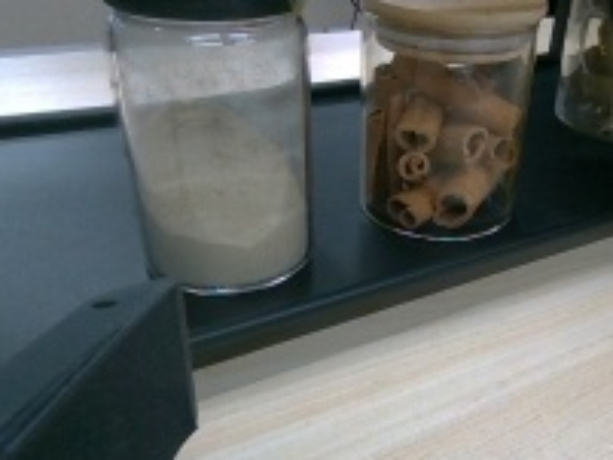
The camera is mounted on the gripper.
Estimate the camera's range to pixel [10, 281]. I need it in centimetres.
29.6
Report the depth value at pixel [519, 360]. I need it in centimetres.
24.8
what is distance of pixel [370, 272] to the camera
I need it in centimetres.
29.4
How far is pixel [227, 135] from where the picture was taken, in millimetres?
243
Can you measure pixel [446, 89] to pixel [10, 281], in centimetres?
19.7
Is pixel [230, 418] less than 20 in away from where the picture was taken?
yes
